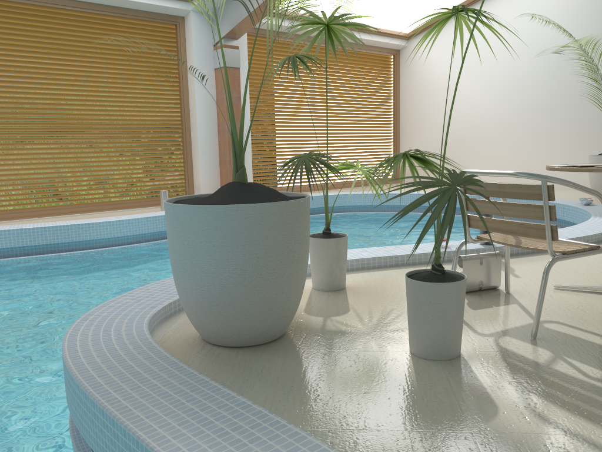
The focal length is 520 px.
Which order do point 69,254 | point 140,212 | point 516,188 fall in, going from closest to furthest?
point 516,188, point 69,254, point 140,212

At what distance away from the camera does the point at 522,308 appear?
2737 millimetres

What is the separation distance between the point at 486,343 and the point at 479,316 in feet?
1.23

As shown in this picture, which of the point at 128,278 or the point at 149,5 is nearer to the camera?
the point at 128,278

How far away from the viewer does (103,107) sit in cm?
799

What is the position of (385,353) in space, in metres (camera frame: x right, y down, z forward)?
(0.36, 0.53, 2.18)

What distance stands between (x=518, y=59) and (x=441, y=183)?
9.18 metres

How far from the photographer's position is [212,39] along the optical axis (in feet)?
27.9

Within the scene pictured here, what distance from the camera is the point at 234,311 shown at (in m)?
2.17

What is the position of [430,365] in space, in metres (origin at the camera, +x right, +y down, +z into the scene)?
(0.51, 0.55, 2.06)

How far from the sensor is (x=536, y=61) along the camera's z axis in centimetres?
946

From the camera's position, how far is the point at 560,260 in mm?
2316

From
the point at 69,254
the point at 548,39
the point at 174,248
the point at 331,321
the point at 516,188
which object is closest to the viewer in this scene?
the point at 174,248

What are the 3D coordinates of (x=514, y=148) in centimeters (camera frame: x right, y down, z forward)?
(408, -148, 996)

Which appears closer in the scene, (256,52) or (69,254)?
(69,254)

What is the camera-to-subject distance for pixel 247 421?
1512 mm

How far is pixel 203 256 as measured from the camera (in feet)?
6.95

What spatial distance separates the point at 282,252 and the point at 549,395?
1110 mm

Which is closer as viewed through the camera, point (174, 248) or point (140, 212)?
point (174, 248)

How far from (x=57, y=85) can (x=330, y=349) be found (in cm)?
691

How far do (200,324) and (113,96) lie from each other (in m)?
6.71

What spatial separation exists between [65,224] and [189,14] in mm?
4166

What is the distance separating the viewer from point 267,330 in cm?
226
